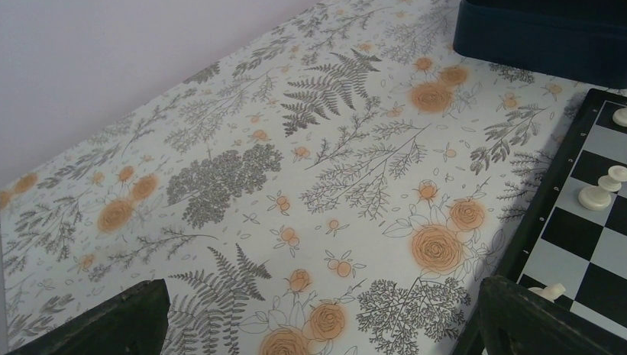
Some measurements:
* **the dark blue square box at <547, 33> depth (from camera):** 31.3 cm
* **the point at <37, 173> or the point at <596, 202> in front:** The point at <596, 202>
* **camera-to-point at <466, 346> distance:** 21.4 cm
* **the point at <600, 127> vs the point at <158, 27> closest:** The point at <600, 127>
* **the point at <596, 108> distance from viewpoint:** 29.1 cm
